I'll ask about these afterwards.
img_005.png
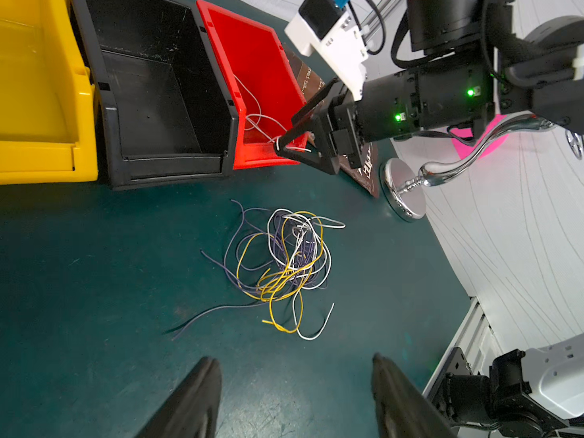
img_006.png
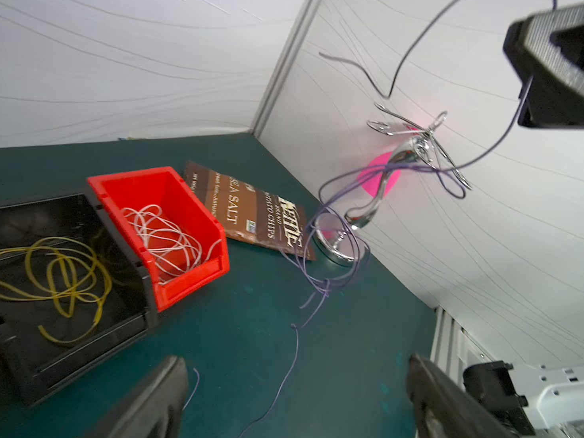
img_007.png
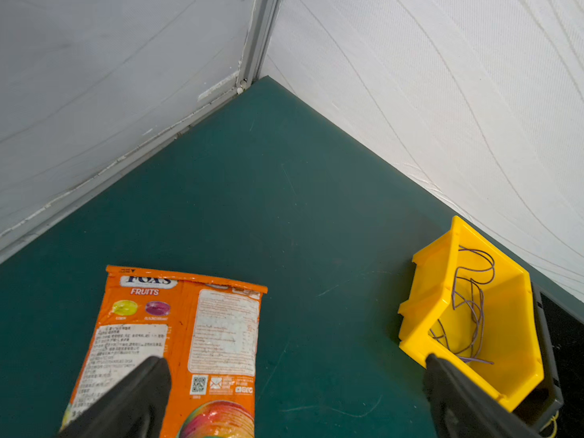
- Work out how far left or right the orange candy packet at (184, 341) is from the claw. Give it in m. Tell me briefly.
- About 0.086 metres to the left, I think.
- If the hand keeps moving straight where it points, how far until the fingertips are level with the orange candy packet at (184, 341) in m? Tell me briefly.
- 0.082 metres more.
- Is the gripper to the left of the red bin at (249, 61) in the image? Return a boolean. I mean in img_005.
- false
